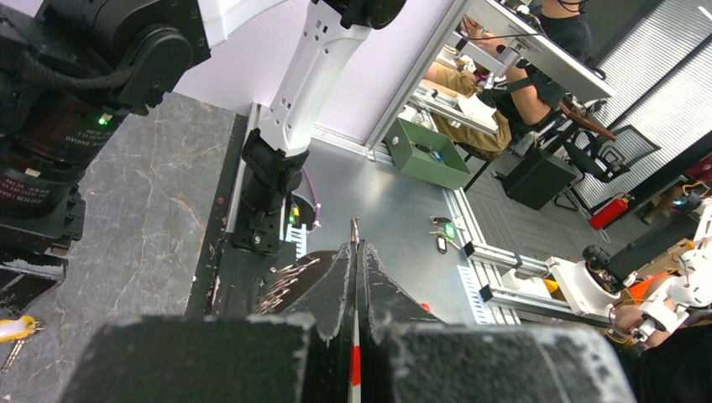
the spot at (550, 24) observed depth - 1364 millimeters.
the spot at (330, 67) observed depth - 428 millimeters.
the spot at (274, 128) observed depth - 481 millimeters.
